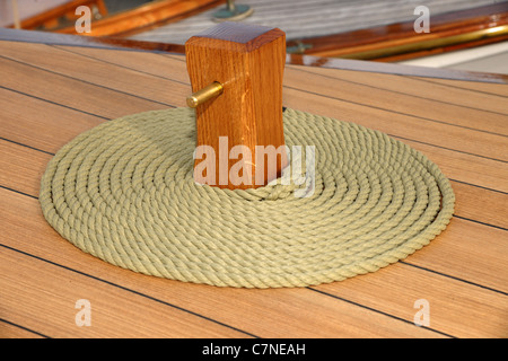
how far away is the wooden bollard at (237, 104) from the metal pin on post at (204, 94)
Going straight from the metal pin on post at (204, 94) to the wooden bollard at (237, 104) covers 0.05 meters.
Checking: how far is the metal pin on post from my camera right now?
From where the picture was taken, the metal pin on post is about 1.34 meters away.
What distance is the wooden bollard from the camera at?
The distance from the camera to the wooden bollard comes out to 1.38 meters.
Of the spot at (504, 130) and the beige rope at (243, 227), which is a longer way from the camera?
From the camera's viewpoint, the farther of the spot at (504, 130) and the beige rope at (243, 227) is the spot at (504, 130).
